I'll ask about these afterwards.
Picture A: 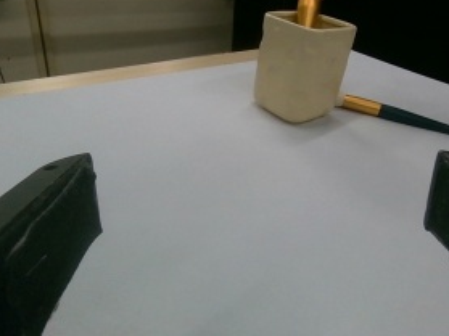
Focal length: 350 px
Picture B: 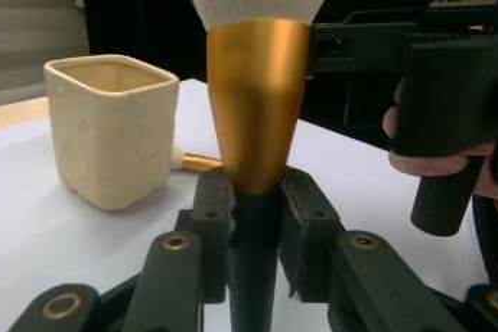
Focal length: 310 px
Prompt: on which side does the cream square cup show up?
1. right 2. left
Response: 2

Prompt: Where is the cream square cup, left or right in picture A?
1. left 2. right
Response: 2

